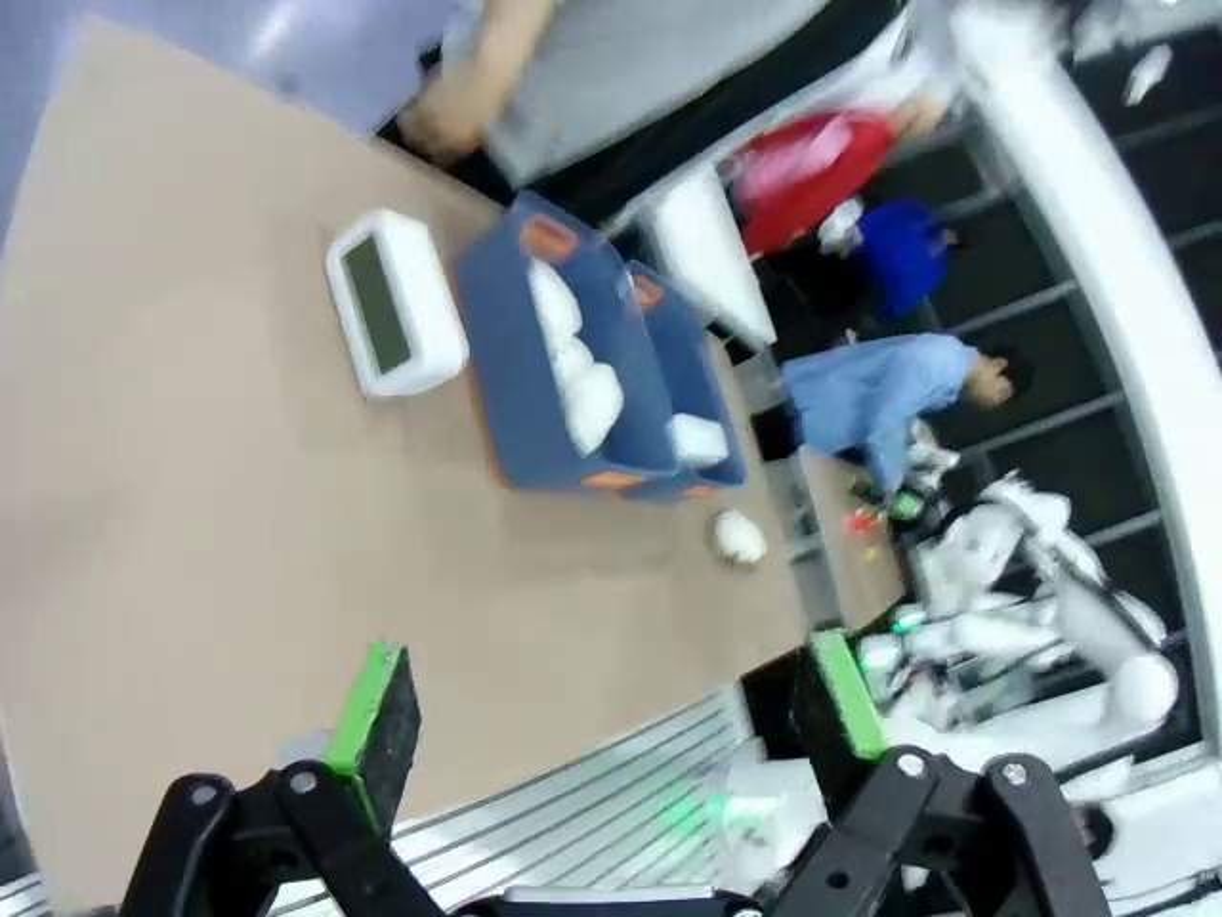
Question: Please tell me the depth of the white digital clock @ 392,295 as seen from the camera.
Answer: It's about 47.4 cm away.

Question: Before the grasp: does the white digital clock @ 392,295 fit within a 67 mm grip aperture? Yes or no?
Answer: no

